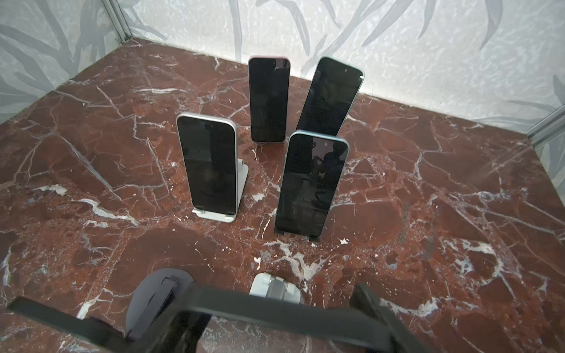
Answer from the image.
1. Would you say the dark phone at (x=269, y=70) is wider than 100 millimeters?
no
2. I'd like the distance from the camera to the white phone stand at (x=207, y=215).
319 millimeters
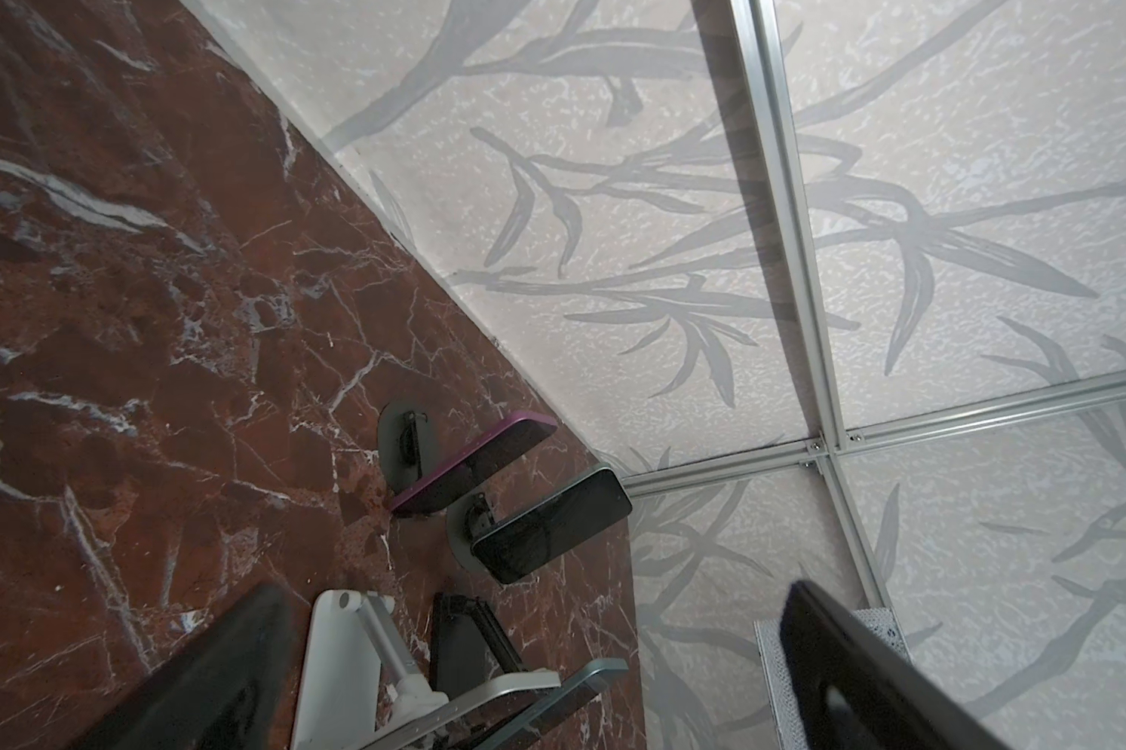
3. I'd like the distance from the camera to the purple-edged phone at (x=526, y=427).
403 millimeters
